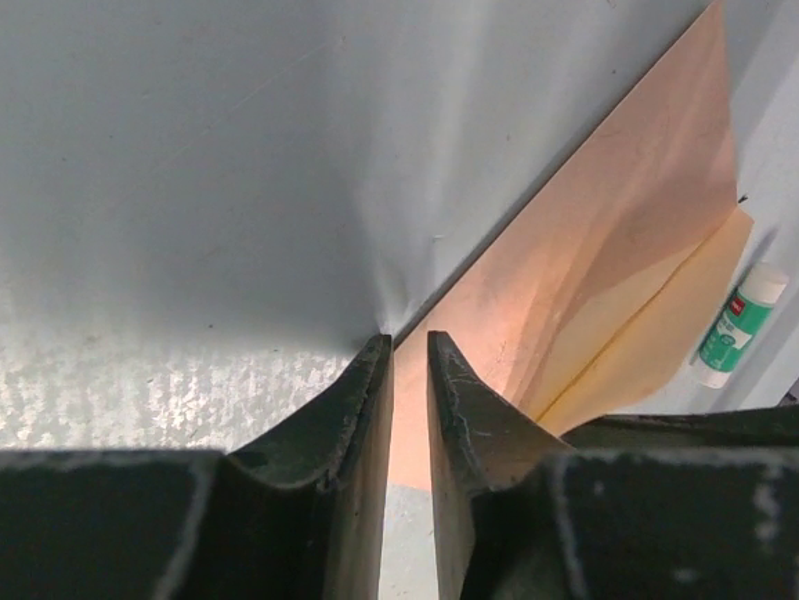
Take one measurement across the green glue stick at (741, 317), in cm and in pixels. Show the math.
True size ≈ 7.5 cm
Opposite edges: (701, 382), (774, 266)
Size in the image = √((774 - 701)² + (382 - 266)²) = 137 px
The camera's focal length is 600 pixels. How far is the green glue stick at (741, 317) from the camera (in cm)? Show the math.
Depth = focal length × true size / size in the image = 600 × 7.5 / 137 = 32.8 cm
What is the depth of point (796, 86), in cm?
21.4
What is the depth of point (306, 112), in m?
0.101
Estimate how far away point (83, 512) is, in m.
0.032
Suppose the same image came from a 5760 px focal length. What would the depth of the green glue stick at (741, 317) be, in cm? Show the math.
Depth = focal length × true size / size in the image = 5760 × 7.5 / 137 = 315.3 cm
